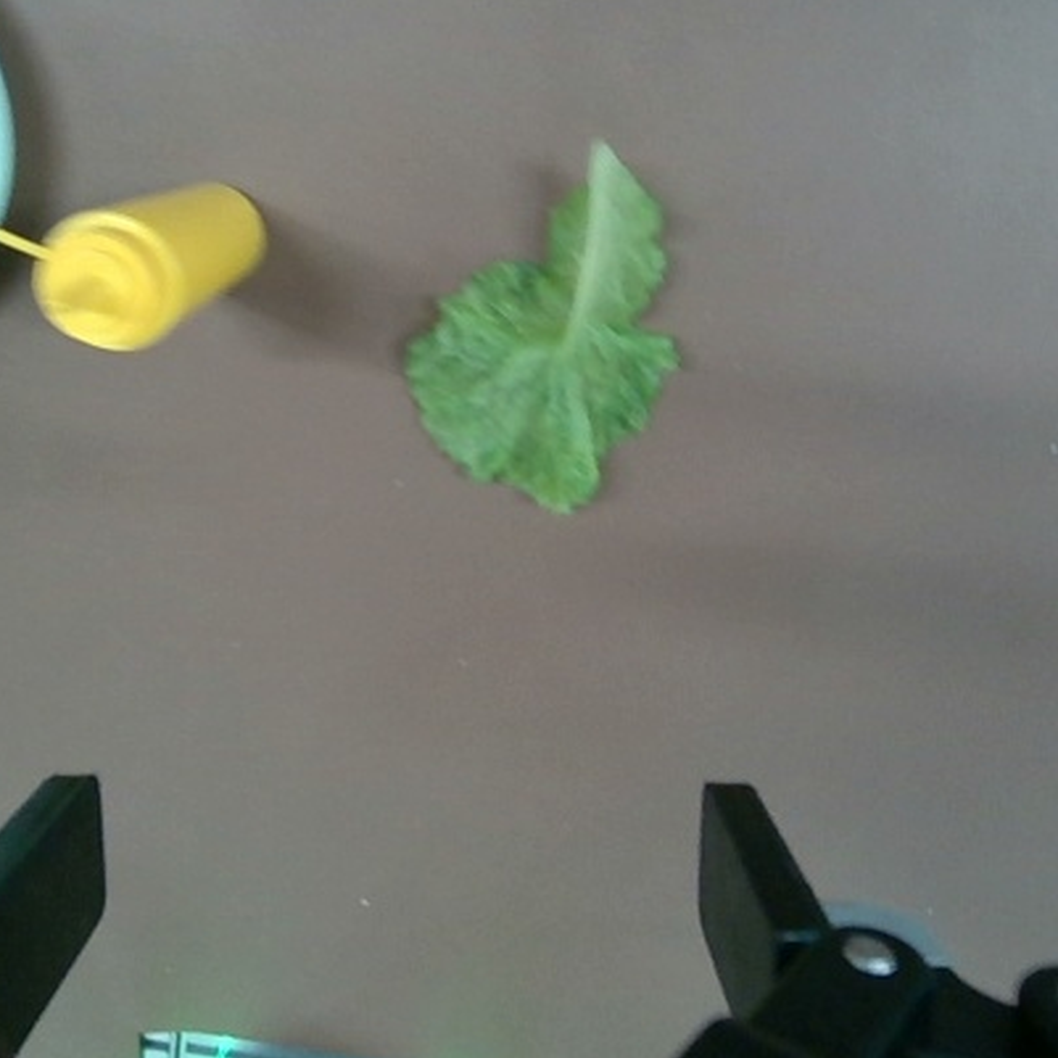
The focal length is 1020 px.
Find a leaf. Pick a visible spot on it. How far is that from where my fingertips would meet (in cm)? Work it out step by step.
Where the fingertips would meet: at (411, 806), depth ~ 16.4 cm
Leaf: at (534, 370), depth ~ 47.8 cm
Ahead = object depth - fingertip depth = 47.8 - 16.4 = 31.4 cm
Right of the fingertips ~ 3.7 cm
Down from the fingertips ~ -9.0 cm
Total distance = sqrt(ahead**2 + right**2 + down**2) = sqrt(31.4**2 + 3.7**2 + (-9.0)**2) = 32.9 cm
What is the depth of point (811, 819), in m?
0.564
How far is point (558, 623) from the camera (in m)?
0.533
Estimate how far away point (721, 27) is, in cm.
44.3
